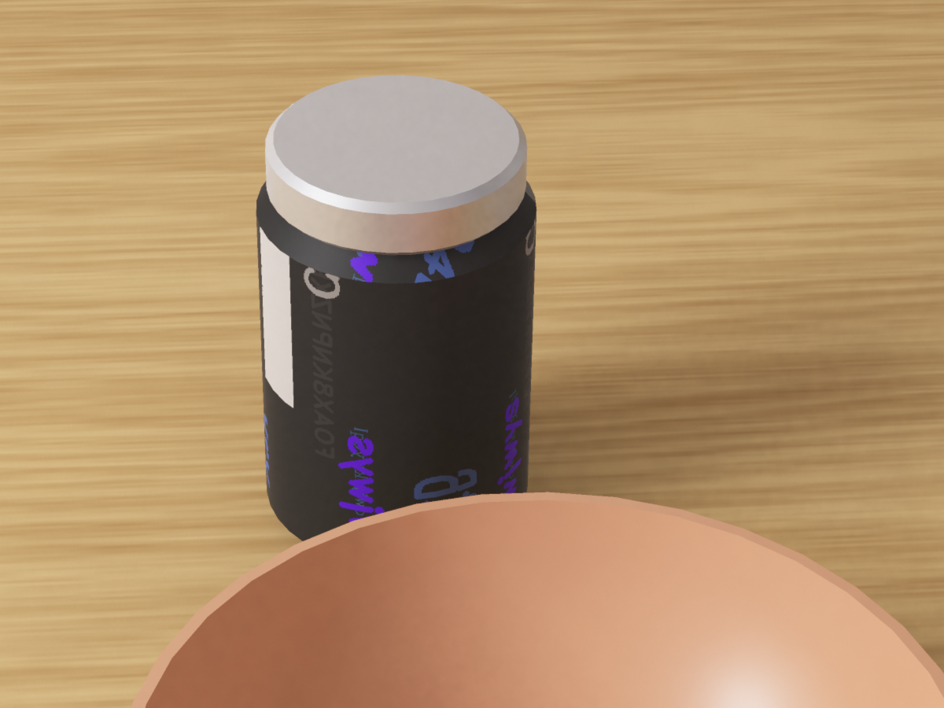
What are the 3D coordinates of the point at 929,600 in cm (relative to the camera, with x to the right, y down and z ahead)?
(11.9, 6.4, 71.3)

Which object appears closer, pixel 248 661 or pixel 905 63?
pixel 248 661

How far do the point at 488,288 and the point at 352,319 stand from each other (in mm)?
34

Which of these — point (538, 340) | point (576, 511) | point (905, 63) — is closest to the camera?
point (576, 511)

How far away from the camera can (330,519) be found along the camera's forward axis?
709 millimetres

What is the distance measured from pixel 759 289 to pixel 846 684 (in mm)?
223

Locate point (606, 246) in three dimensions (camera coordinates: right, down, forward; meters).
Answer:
(0.042, -0.033, 0.848)

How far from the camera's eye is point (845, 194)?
0.874 m

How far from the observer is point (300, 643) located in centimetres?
63.9

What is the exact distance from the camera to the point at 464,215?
65.8 cm

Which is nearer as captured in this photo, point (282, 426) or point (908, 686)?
point (908, 686)

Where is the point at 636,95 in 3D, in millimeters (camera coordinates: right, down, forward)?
(55, -87, 923)

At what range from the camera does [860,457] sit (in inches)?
30.02

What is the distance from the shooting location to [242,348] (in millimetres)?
801

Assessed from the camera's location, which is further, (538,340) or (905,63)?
(905,63)

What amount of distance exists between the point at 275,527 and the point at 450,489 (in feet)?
0.191

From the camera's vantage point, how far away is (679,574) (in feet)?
2.141

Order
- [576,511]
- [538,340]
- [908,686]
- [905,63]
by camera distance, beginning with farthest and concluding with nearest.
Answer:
[905,63], [538,340], [576,511], [908,686]

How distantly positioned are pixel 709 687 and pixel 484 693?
5.4 cm

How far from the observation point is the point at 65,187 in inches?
34.29

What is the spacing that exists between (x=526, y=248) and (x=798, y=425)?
0.428ft

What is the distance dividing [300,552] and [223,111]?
305mm

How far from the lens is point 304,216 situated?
0.663 meters
